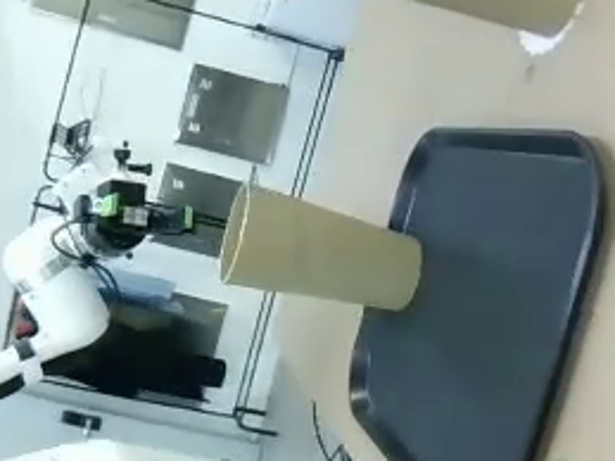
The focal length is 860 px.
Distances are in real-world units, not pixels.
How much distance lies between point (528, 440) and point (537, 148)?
0.632ft

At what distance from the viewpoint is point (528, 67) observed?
0.61 m

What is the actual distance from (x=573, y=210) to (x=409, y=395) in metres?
0.24

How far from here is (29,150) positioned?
4.21 metres

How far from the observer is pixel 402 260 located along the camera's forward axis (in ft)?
2.32

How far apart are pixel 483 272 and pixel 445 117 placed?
19.6 centimetres

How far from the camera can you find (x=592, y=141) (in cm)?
49.7

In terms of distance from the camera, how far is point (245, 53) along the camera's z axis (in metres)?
4.35

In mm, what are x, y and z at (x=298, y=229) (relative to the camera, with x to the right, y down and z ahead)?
(-7, -1, 676)

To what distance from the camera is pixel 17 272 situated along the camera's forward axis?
1.10m

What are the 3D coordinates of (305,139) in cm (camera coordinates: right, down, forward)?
(-1.2, -47.1, 442.5)

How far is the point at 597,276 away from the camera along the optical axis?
1.512 feet

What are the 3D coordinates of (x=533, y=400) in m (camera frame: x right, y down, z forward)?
(0.132, 0.098, 0.484)

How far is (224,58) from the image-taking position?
433.3cm

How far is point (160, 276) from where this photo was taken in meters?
4.29
